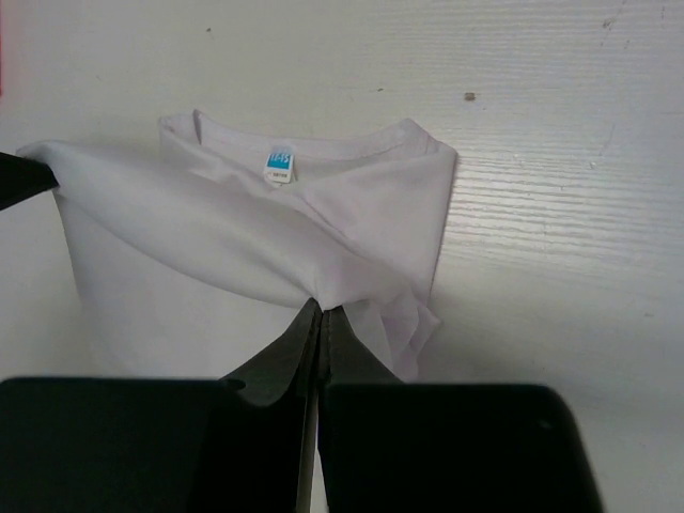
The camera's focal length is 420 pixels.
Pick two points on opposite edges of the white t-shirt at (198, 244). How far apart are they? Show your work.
Actual size ~ 23.1 cm
Edges: (68, 244), (438, 245)
Apparent size = sqrt((438 - 68)**2 + (245 - 244)**2) = 370 px
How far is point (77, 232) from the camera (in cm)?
25.8
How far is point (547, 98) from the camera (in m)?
0.222
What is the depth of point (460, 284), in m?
0.240
